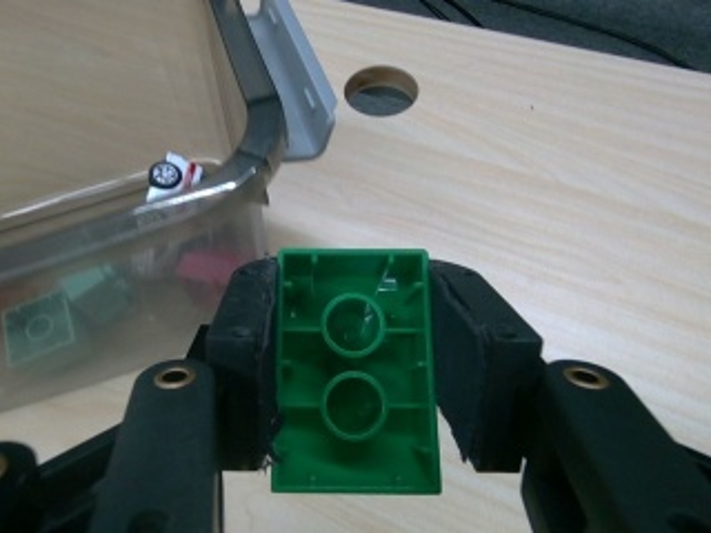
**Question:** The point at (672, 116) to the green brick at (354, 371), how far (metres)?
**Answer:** 0.319 m

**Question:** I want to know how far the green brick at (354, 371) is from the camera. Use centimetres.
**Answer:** 8.5 cm

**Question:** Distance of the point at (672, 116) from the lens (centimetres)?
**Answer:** 31.4 cm

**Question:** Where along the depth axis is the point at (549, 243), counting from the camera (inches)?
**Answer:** 10.6 in

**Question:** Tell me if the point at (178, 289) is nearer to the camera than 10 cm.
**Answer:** No

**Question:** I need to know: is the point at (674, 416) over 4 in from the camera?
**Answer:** Yes

